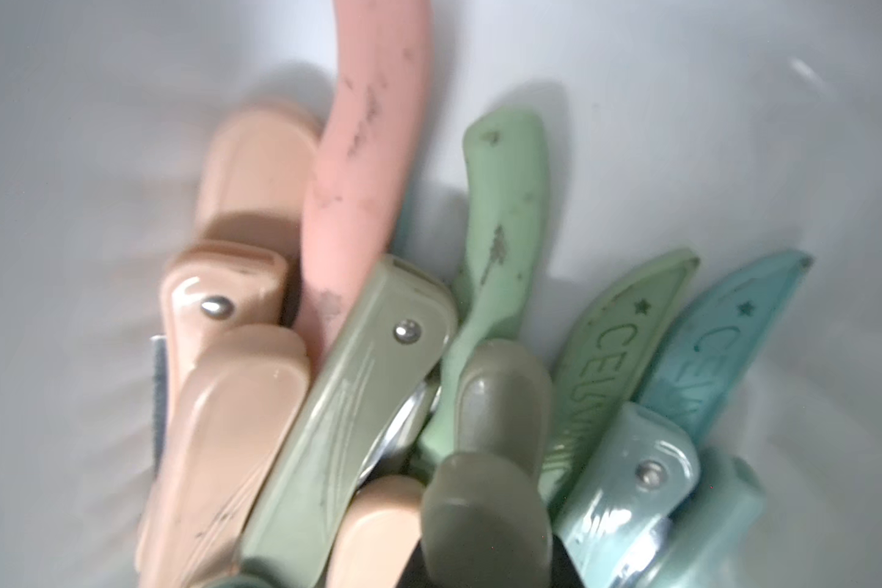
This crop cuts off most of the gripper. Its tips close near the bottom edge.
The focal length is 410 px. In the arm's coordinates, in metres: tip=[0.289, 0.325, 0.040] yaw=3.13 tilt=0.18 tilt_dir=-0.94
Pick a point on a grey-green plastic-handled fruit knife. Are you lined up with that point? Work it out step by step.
Grey-green plastic-handled fruit knife: pixel (494, 461)
Where the gripper would land: (497, 559)
Gap right in the image ~ 0.000 m
Gap up in the image ~ 0.029 m
Image right, in the arm's axes = (cos(yaw), sin(yaw)) = (cos(3.13), sin(3.13)) = (-1.000, 0.012)
Image up, in the arm's axes = (-sin(yaw), cos(yaw)) = (-0.012, -1.000)
Move = gap right * image right + gap up * image up = 0.000 * (-1.000, 0.012) + 0.029 * (-0.012, -1.000) = (0.000, -0.029) m
New position = tip + move = (0.289, 0.325) + (0.000, -0.029) = (0.289, 0.296) m
Length of the move = sqrt(0.000**2 + (-0.029)**2) = 0.029 m
Lined up (within 0.02 m)? 0.029 >= 0.02, so no
